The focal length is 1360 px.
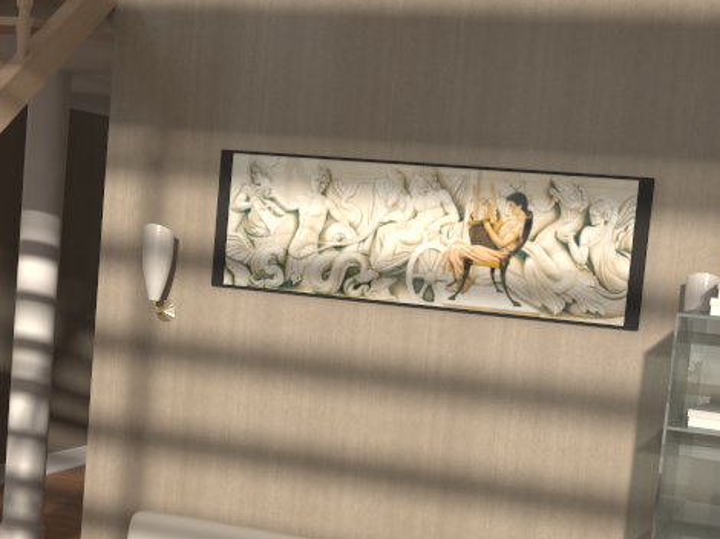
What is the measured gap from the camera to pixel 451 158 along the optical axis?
461 cm

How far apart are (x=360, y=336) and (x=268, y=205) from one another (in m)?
0.57

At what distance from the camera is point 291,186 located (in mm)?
4797

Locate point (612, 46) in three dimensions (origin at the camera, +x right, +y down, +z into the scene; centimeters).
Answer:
(81, -71, 443)

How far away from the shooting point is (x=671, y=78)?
4.36m

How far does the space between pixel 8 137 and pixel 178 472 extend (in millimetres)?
3839

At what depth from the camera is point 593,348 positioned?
4436 millimetres

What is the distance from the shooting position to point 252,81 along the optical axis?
16.0 ft

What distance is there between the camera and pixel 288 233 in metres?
4.80

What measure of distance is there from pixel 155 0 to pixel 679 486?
253 cm

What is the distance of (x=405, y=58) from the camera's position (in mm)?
4671

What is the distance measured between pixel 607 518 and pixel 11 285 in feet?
16.2

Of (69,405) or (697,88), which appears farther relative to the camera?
(69,405)

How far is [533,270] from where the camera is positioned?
4.49 meters

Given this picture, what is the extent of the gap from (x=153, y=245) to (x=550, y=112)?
146 centimetres

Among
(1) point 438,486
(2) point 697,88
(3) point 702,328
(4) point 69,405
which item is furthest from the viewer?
(4) point 69,405

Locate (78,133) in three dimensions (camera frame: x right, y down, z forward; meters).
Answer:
(-1.83, -0.88, 8.89)

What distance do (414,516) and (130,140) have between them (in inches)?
68.0

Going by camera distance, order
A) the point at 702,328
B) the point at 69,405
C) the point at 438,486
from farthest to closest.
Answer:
the point at 69,405 > the point at 438,486 > the point at 702,328

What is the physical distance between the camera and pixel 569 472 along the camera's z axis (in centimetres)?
446

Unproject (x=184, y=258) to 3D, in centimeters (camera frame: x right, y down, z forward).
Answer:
(-64, -4, 496)

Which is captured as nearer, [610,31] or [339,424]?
[610,31]

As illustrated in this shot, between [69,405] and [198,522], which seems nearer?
[198,522]
